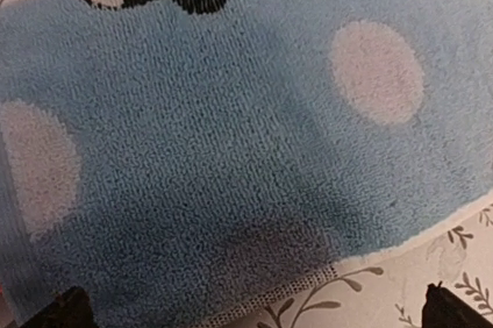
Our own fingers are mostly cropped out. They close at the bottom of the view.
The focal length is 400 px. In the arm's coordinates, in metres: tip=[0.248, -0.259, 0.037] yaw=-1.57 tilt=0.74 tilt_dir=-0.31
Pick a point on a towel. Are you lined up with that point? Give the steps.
Towel: pixel (197, 132)
Where the gripper would land if lowered vertically: (239, 298)
Error right in the picture ≈ -0.014 m
Error up in the picture ≈ 0.052 m
Picture right, in the arm's axes = (cos(yaw), sin(yaw)) = (cos(-1.57), sin(-1.57)) = (0.001, -1.000)
Picture up, in the arm's axes = (-sin(yaw), cos(yaw)) = (1.000, 0.001)
Move = error right × picture right + error up × picture up = -0.014 × (0.001, -1.000) + 0.052 × (1.000, 0.001) = (0.052, 0.014) m
Target = tip + move = (0.248, -0.259) + (0.052, 0.014) = (0.300, -0.245) m
Distance to move = √(0.052² + 0.014²) = 0.054 m
Lined up (within 0.02 m)? 0.054 ≥ 0.02, so no
